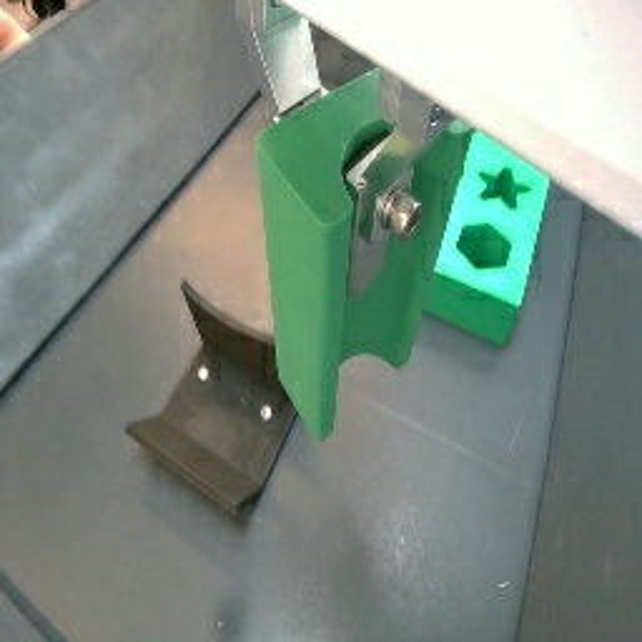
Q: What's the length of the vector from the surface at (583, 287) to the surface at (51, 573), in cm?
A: Approx. 52.6 cm.
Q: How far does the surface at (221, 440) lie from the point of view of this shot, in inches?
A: Approx. 14.0 in.
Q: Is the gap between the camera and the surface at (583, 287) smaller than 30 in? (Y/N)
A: Y.
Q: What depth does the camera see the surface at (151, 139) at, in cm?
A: Approx. 53.4 cm.
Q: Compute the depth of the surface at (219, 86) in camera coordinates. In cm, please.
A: Approx. 60.9 cm.
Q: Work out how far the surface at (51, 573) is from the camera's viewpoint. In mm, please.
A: Approx. 319 mm.
